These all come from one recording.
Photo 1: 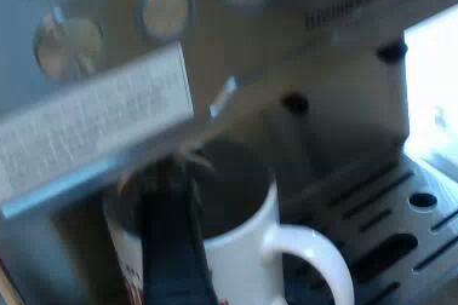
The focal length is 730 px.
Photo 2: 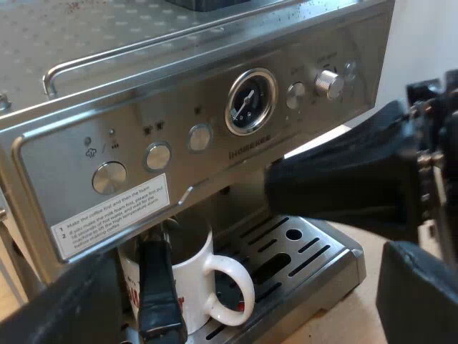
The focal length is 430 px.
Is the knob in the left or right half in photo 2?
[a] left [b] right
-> b
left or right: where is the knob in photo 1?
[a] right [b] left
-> b
